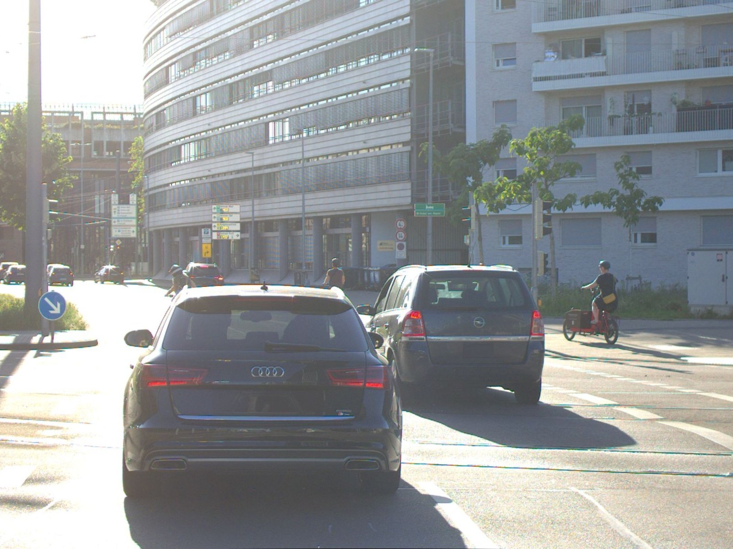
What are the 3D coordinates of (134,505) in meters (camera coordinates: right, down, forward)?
(-1.47, 1.46, 9.96)

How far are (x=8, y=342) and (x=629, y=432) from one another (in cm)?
1932

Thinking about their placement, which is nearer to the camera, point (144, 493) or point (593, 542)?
point (593, 542)

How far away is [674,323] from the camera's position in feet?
138

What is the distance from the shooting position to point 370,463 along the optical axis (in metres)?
9.33

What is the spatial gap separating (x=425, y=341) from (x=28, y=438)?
430cm

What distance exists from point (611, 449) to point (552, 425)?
6.53ft

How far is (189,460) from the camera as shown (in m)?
9.31

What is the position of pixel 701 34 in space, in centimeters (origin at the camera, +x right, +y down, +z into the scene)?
(1502, -1073, 7046)

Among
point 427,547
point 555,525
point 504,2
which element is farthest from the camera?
point 504,2

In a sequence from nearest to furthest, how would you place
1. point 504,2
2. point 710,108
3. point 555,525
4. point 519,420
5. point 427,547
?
1. point 427,547
2. point 555,525
3. point 519,420
4. point 710,108
5. point 504,2

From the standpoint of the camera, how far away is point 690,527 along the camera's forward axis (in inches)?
381

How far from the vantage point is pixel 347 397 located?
9346 millimetres

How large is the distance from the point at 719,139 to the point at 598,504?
6058cm

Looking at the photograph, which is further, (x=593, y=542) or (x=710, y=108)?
(x=710, y=108)

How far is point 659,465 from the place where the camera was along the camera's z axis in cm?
1327

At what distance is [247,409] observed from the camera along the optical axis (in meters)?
9.31

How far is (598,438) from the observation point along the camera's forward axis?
15.1 meters

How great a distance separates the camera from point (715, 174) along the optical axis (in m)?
70.2

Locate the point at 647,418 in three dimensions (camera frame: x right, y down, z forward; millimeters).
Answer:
(3059, 1557, 17117)

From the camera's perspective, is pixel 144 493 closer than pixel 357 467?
No

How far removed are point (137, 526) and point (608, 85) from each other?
64.8m

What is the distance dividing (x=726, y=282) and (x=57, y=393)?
83.3 feet
